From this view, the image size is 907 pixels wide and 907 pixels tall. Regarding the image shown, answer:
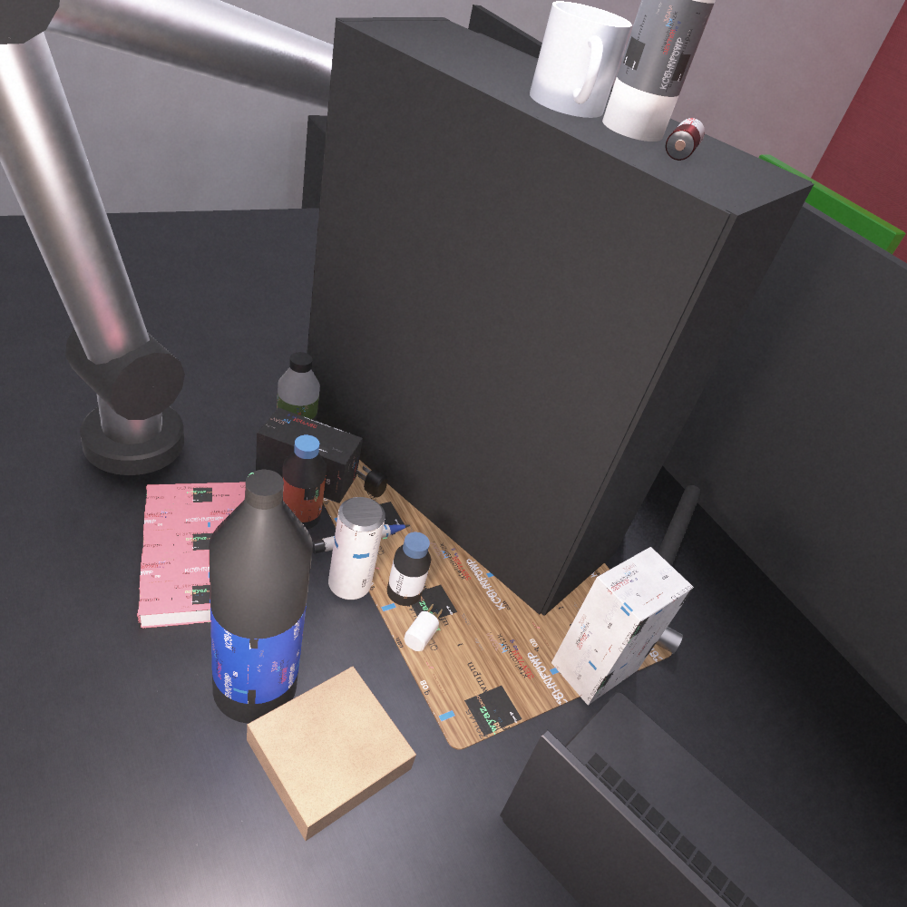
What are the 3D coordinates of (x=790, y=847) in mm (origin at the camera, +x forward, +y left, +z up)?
(764, -353, -413)

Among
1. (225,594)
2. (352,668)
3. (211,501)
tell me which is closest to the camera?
(225,594)

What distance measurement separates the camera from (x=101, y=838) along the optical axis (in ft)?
2.142

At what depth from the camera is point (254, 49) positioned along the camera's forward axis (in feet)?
2.585

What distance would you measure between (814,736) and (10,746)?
2.901 ft

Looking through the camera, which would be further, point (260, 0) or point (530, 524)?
point (260, 0)

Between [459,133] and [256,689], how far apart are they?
1.922 ft

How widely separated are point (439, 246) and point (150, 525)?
48.1 centimetres

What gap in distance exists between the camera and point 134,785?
691mm

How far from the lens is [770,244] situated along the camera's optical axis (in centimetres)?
69.9

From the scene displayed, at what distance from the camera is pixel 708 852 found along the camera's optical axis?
29.26 inches

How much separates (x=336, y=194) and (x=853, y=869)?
0.952 metres

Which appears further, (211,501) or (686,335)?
(211,501)

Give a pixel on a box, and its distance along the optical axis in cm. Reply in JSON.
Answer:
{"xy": [329, 750], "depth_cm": 71.8}

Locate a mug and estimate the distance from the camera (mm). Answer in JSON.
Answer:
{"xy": [579, 59], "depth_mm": 663}

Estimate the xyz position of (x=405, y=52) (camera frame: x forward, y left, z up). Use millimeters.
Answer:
(741, 48, 408)

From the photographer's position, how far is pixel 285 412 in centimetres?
101.0

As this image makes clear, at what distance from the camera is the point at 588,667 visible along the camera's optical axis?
0.830 m

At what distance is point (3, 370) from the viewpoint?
106.9 centimetres
